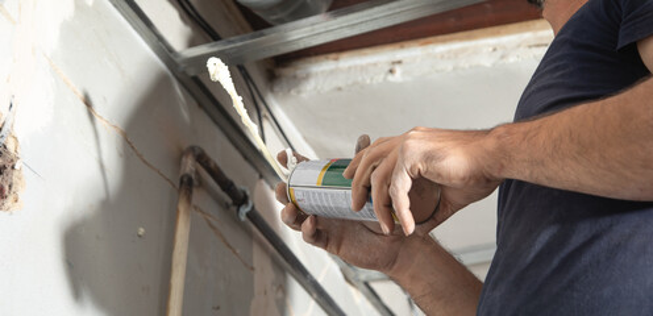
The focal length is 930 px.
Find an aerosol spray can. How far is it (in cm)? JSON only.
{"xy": [325, 191], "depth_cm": 113.1}
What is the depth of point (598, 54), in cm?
108.0
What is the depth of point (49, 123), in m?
1.15
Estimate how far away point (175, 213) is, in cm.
134.0
